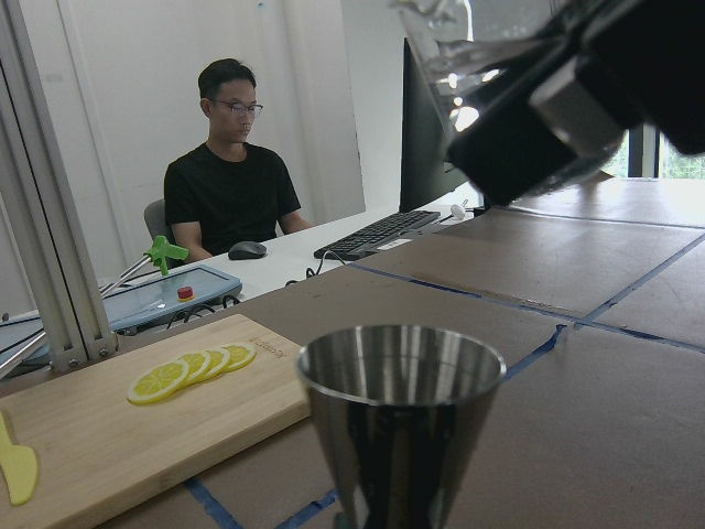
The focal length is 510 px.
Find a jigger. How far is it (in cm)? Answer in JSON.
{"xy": [400, 393], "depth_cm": 14.2}
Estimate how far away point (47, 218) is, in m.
0.537
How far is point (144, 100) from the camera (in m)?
2.411
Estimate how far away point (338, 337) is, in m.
0.137
